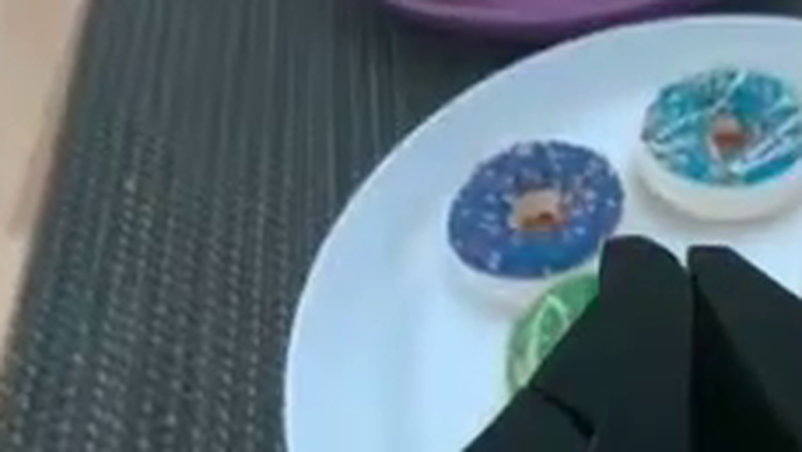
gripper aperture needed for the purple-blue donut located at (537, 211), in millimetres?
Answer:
I'd estimate 46 mm.
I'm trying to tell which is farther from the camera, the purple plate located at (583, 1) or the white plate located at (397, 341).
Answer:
The purple plate is further.
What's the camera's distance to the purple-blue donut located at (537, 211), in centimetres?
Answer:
I'd say 29.6 cm.
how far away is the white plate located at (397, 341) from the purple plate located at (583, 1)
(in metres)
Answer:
About 0.133 m.
